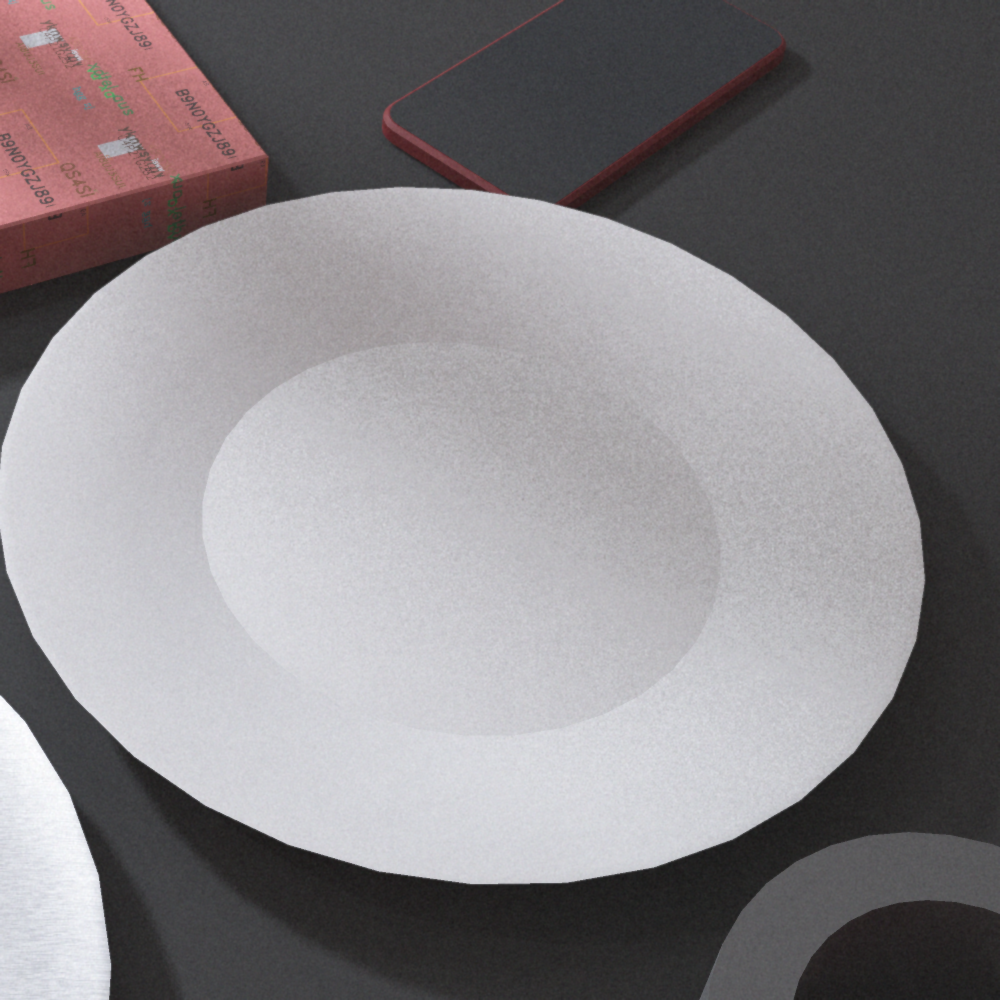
Depth to the phone located at 581,95, please. Answer in cm.

around 70 centimeters

The point at 986,863 further away than the point at 526,193? True or false?

false

So is the plate located at 460,535 further from the camera than 100 centimeters, would you say? True or false?

false

In three-dimensional space, how far apart are the phone located at 581,95 and the plate located at 460,535 (cm)?

around 21 centimeters

So how far away from us is the point at 174,810 in this picture (cm)?

around 50 centimeters

